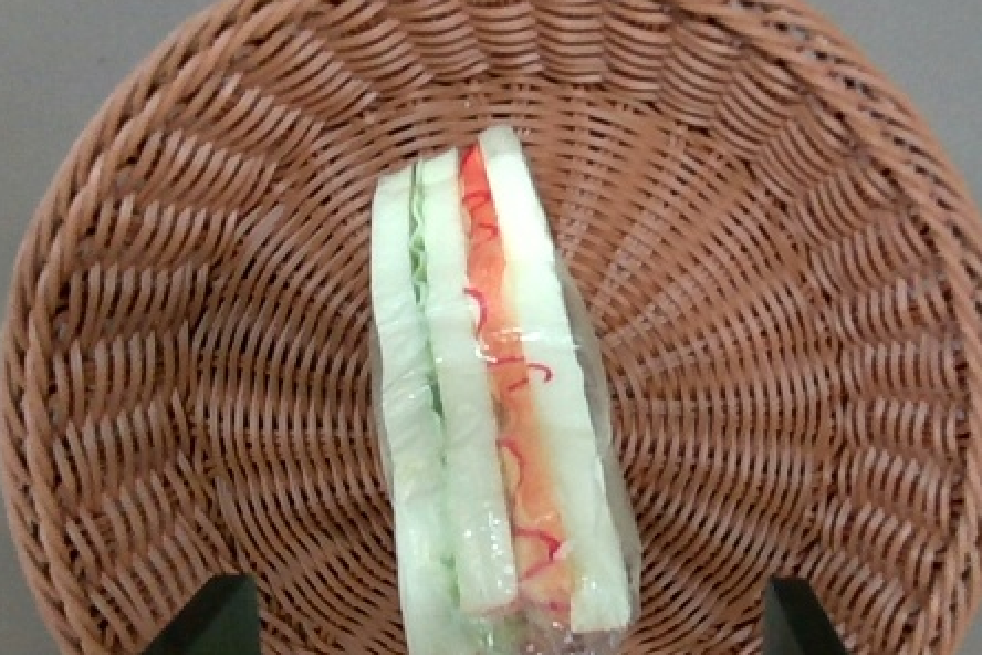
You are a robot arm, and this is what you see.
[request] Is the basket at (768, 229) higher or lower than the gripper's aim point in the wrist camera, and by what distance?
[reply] Up: 6.1 centimeters.
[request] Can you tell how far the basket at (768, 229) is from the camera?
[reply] Roughly 28.2 centimeters.
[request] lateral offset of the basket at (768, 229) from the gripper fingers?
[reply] Right: 7.5 centimeters.
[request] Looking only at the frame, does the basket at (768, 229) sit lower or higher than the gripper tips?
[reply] Higher.
